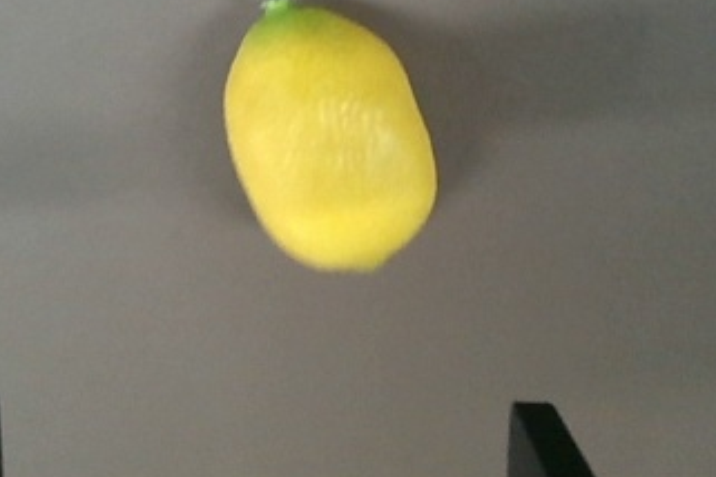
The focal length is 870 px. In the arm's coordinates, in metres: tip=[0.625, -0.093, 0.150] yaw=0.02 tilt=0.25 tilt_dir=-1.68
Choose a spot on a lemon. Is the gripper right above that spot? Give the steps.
Lemon: at (331, 145)
Where the gripper would land: (286, 207)
Error right in the image: about 0.013 m
Error up in the image: about 0.021 m
Image right, in the arm's axes = (cos(yaw), sin(yaw)) = (cos(0.02), sin(0.02)) = (1.000, 0.020)
Image up, in the arm's axes = (-sin(yaw), cos(yaw)) = (-0.020, 1.000)
Move = error right * image right + error up * image up = 0.013 * (1.000, 0.020) + 0.021 * (-0.020, 1.000) = (0.013, 0.021) m
New position = tip + move = (0.625, -0.093) + (0.013, 0.021) = (0.638, -0.072) m
Distance to move = sqrt(0.013^2 + 0.021^2) = 0.025 m
Lined up (within 0.02 m)? 0.025 >= 0.02, so no
